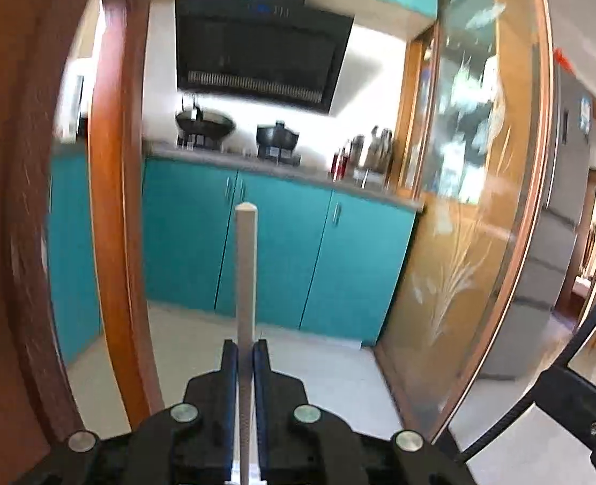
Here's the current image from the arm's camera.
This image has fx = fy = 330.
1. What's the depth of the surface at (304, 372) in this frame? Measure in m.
1.34 m.
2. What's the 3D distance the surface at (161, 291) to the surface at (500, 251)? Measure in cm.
145 cm or so.
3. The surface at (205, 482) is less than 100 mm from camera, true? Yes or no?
yes
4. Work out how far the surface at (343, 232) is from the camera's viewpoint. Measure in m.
It's roughly 1.48 m from the lens.
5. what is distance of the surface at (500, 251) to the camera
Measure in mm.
Somewhere near 887 mm.
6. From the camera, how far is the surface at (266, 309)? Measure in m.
The surface at (266, 309) sits about 1.55 m away.
